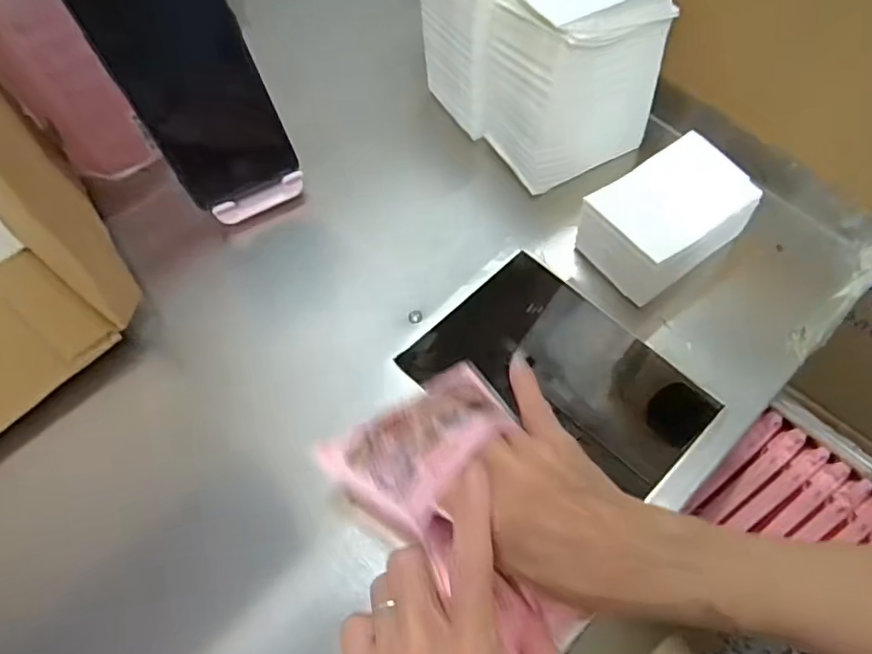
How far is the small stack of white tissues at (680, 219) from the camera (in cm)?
38.8
